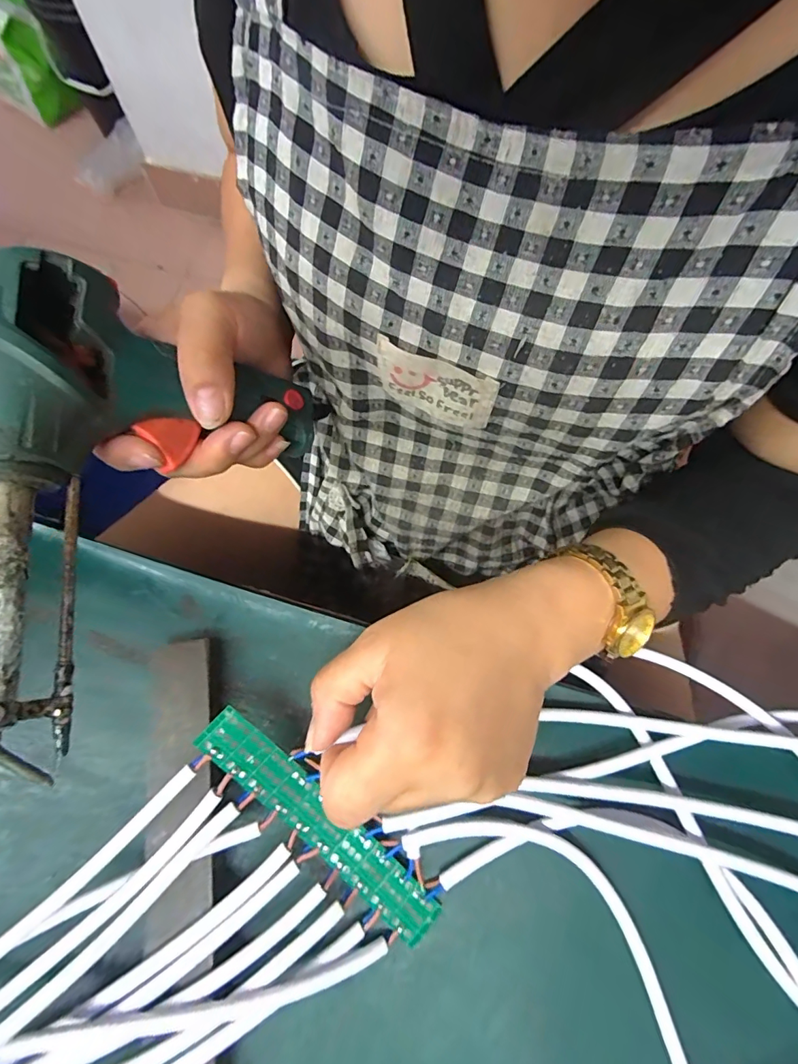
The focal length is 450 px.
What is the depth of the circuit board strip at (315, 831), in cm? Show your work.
Endpoints: (211, 721), (430, 927)
Actual span ≈ 13.2 cm
Span in pixels = √((430 − 211)² + (927 − 721)²) = 301 px
Distance = focal length × actual span ÷ span in pixels = 450 × 13.2 ÷ 301 = 19.7 cm
